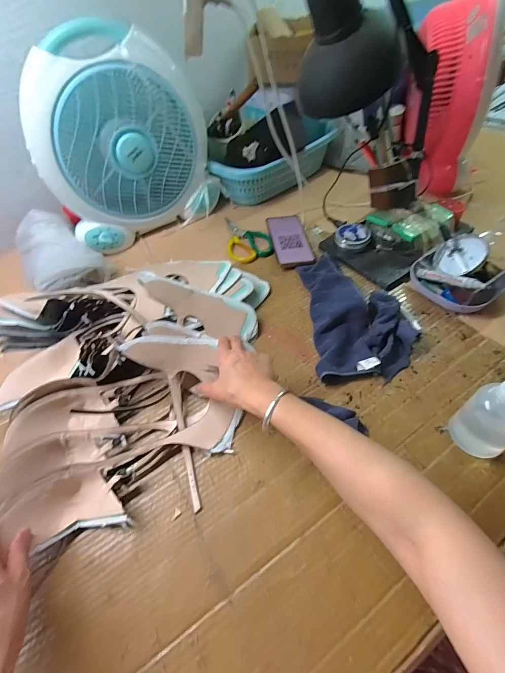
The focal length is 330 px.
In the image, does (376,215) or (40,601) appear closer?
(40,601)

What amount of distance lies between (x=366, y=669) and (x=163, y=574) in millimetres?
228

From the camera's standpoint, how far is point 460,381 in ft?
1.630

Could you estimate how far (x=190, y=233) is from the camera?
0.811 meters

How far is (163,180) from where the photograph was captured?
0.731m

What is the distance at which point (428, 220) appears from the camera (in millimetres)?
661

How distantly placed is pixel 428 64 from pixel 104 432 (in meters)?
0.765

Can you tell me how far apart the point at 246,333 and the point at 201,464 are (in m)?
0.223

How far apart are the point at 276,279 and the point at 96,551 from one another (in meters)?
0.516

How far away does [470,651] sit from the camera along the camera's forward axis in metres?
0.203

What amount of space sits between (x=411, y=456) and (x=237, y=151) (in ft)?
2.410

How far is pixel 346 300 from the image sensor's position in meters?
0.555

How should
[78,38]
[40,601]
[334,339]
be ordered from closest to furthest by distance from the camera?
[40,601], [334,339], [78,38]

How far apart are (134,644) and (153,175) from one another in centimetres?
76.4

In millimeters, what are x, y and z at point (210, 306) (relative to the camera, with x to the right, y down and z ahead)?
(-71, -50, 566)

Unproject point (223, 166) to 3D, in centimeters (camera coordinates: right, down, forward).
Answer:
(-6.7, -39.5, 77.5)

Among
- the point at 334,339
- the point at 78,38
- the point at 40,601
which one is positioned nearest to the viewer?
the point at 40,601

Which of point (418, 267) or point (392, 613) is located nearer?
point (392, 613)

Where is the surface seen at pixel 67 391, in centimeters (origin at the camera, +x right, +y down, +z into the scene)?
(-27.7, 8.3, 49.9)

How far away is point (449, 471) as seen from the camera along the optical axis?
421mm

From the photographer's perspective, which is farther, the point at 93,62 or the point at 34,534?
the point at 93,62

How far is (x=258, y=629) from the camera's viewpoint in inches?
13.72

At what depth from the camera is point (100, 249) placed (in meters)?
0.758
